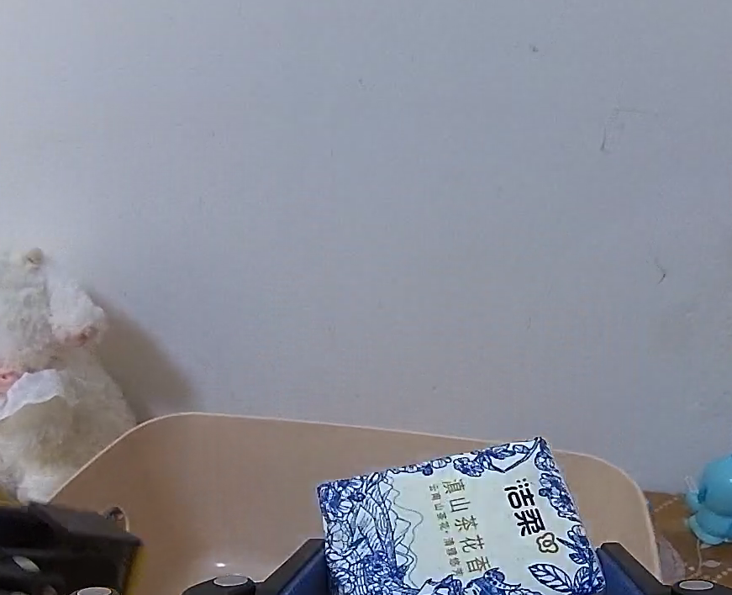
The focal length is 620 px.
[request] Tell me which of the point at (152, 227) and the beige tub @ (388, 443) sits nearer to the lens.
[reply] The beige tub @ (388, 443), it seems.
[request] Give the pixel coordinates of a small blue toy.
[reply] (724, 497)
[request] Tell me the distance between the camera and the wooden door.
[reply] No wooden door in view, so I can't say.
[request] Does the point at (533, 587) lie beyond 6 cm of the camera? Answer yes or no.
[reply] yes
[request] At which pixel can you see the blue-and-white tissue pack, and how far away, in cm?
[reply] (464, 552), 12.3 cm
